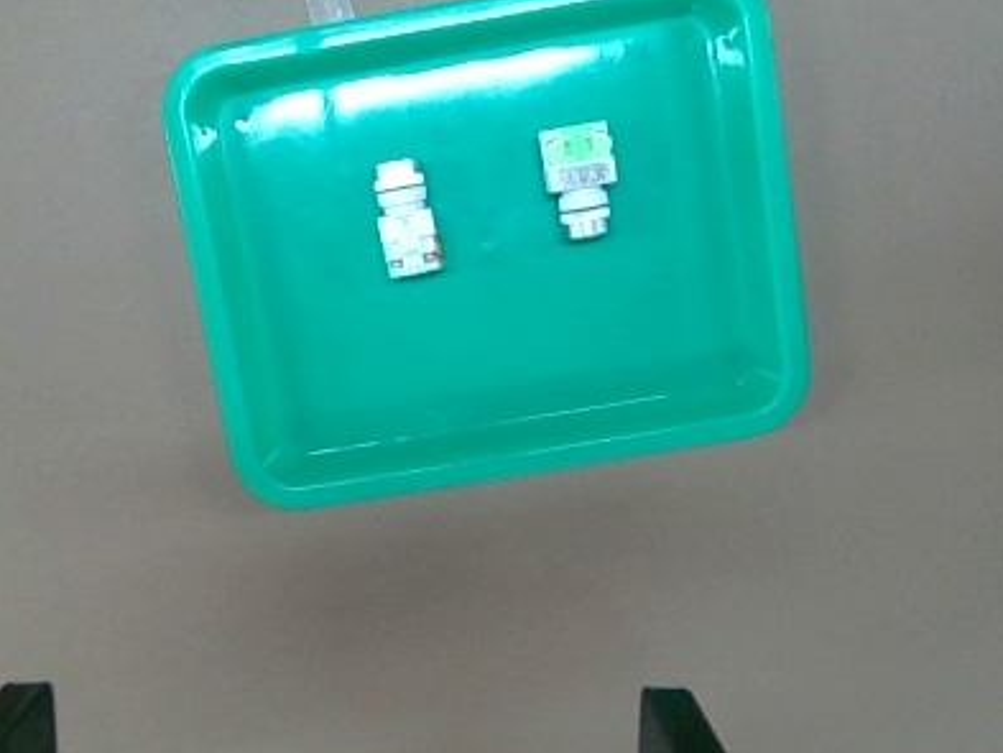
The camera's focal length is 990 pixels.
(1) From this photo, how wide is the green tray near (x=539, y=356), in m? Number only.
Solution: 0.329
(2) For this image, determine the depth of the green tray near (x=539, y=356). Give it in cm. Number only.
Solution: 58.4
